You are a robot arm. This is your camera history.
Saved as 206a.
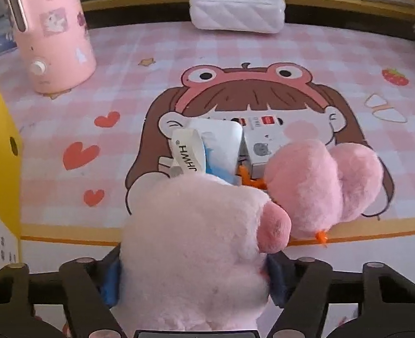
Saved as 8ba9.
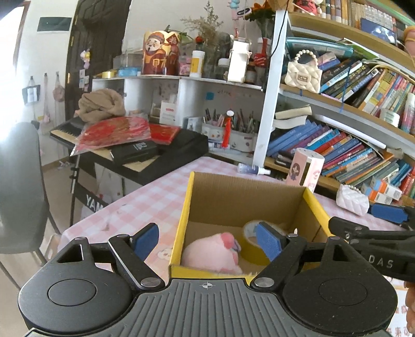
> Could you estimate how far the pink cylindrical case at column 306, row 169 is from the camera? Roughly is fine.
0.42 m
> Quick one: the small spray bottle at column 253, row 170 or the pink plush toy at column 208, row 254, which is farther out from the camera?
the small spray bottle
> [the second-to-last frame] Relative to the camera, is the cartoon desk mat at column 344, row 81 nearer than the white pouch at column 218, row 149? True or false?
false
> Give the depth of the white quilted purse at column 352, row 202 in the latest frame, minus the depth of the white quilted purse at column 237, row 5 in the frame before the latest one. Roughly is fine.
0.13 m
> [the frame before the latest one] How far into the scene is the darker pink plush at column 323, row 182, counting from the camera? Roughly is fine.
0.16 m
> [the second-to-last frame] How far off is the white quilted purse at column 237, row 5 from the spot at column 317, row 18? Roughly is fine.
0.16 m
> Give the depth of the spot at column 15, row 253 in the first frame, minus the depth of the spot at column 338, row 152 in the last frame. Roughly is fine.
-0.42 m
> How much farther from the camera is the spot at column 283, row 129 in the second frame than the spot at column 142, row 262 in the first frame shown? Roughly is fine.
0.58 m
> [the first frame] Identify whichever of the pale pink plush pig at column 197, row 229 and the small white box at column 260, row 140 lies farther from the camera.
the small white box
